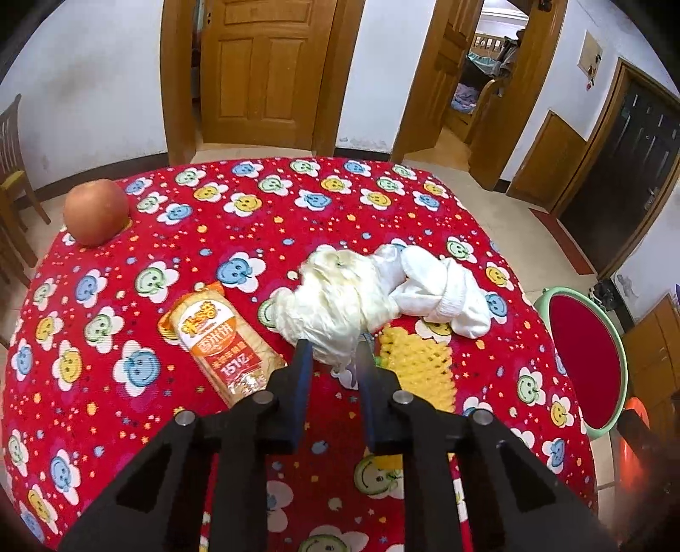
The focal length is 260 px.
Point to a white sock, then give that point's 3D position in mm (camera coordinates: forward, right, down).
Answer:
[442,289], at (169, 72, 6)

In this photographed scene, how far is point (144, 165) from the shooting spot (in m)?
1.131

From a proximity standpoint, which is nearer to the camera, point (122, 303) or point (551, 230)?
point (122, 303)

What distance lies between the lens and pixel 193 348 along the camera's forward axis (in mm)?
128

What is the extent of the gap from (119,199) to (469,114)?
11.553 ft

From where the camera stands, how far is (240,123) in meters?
1.373

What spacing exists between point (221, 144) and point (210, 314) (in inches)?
70.52

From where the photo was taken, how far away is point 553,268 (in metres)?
1.290

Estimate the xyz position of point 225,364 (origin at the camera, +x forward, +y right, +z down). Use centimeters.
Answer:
(12.7, -6.0, 4.5)

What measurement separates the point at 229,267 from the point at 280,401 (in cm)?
14.0

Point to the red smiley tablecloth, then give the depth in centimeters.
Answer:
(212, 204), 23.7 centimeters

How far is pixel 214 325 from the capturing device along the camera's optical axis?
0.454 feet

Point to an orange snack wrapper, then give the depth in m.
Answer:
(221, 339), 0.134 m

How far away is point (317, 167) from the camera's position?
0.311 metres

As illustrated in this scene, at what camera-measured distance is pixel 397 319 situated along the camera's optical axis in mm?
188

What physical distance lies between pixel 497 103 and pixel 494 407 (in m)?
2.246

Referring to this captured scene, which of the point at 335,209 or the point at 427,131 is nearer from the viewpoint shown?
the point at 335,209

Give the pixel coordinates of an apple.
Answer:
(96, 216)

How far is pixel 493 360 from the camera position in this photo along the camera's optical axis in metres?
0.176

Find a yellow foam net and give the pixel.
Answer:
(414, 364)

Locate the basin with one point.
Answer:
(622,364)

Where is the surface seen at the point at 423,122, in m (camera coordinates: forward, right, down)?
(1.689, 0.681, -1.237)

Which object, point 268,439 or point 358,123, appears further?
point 358,123
